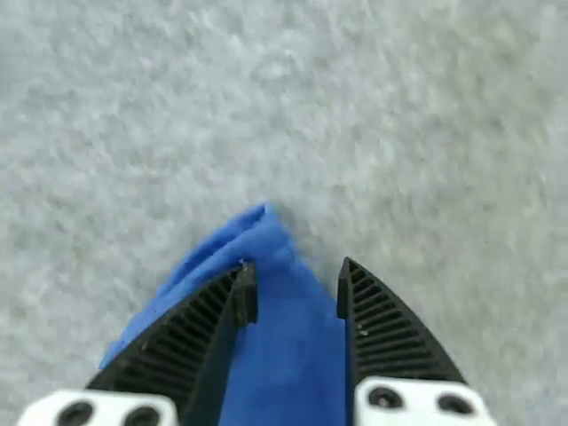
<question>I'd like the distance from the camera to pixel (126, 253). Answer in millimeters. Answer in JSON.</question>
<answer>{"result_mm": 131}</answer>
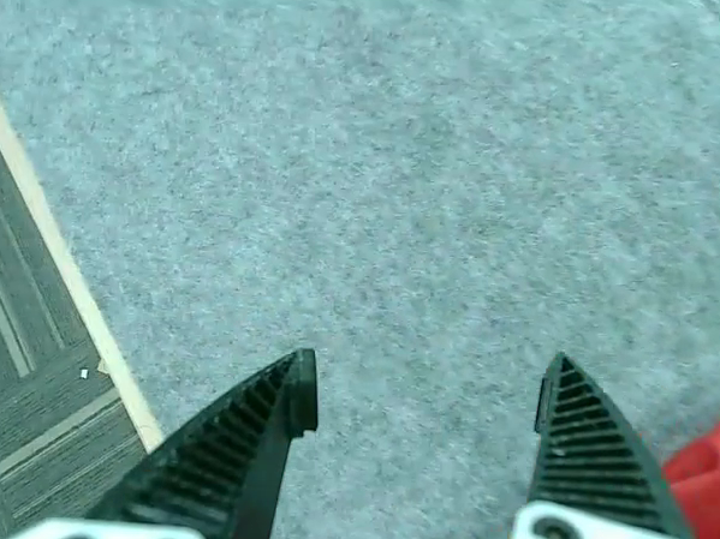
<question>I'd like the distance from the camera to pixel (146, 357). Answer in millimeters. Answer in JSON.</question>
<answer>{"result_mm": 242}</answer>
